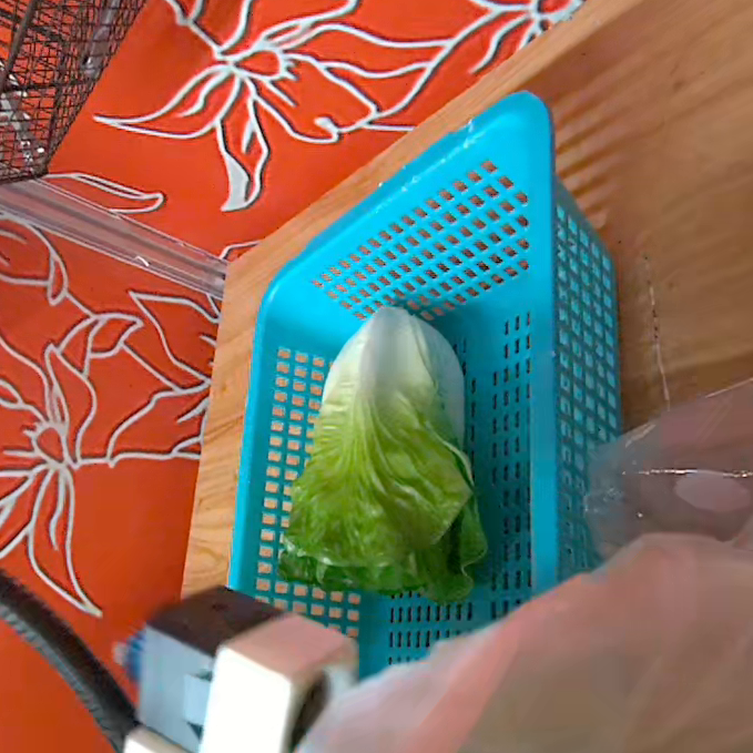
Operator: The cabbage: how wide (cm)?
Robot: ~10.4 cm
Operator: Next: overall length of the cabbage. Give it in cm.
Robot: ~16.3 cm
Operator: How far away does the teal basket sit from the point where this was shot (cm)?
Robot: ~45.4 cm
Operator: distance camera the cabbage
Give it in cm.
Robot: ~41.8 cm
